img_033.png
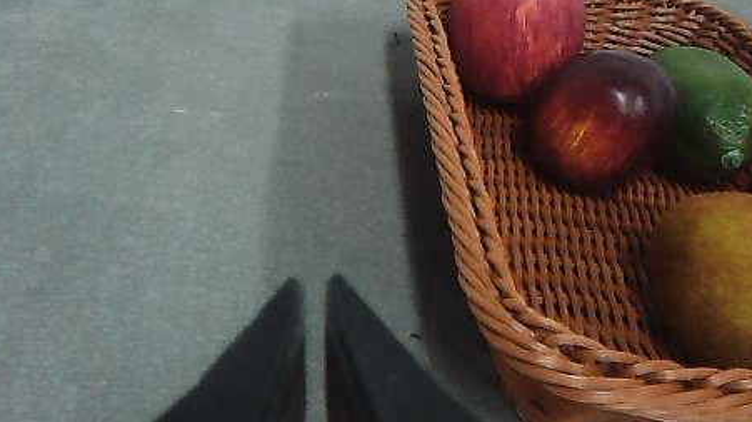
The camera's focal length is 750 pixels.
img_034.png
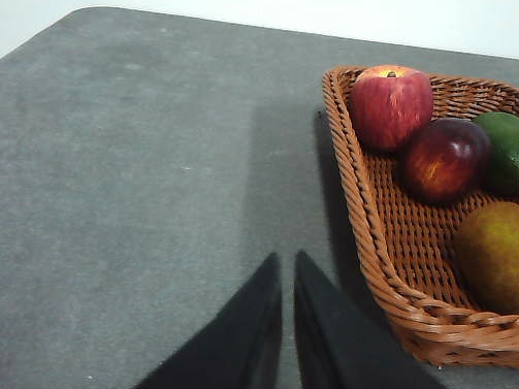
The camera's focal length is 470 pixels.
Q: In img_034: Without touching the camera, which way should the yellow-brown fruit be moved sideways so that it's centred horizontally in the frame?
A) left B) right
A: A
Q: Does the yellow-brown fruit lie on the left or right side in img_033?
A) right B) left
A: A
